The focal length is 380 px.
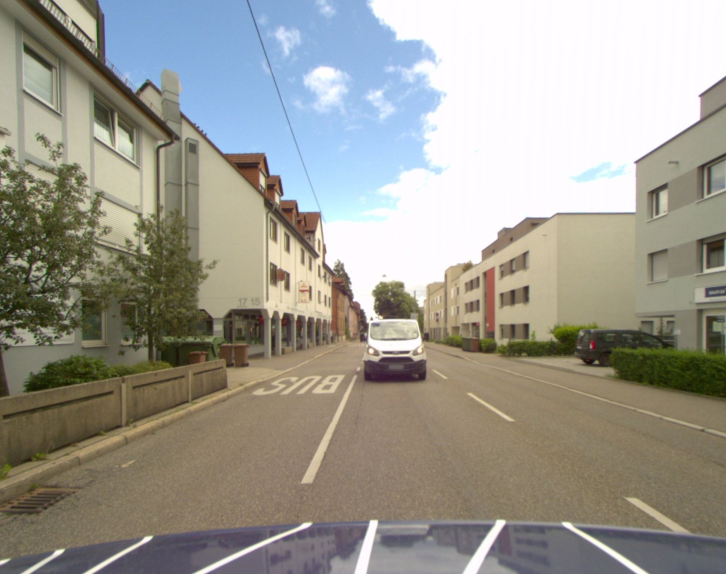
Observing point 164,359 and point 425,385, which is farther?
point 164,359

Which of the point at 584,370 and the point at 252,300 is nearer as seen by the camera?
the point at 584,370

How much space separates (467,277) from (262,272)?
114 feet

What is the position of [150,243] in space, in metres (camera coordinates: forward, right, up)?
(12.07, -6.55, 1.27)

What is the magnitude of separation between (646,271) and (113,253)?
68.2 feet

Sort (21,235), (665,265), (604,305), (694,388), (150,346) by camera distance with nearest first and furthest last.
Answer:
(21,235), (694,388), (150,346), (665,265), (604,305)

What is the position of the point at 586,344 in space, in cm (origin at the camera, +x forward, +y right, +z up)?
(1584, 972, -253)

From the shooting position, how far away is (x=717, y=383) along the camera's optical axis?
7.84 metres

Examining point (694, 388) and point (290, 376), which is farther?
point (290, 376)

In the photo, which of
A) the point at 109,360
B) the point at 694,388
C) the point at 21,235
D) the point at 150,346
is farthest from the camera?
the point at 150,346

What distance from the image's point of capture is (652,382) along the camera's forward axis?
9700 mm

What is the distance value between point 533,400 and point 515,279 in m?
26.0

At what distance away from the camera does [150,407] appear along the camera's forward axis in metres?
6.64

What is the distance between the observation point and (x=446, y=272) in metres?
66.0

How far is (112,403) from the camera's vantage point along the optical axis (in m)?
5.76

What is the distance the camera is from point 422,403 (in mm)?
8253

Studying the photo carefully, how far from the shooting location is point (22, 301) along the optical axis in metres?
6.29

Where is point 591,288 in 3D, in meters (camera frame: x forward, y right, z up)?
(24.79, 15.28, -0.14)

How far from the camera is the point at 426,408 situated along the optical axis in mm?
7789

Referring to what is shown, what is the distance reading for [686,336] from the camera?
1429 centimetres

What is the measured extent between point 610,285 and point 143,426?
1084 inches

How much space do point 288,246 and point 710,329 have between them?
78.0ft

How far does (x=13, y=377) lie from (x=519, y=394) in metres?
12.0
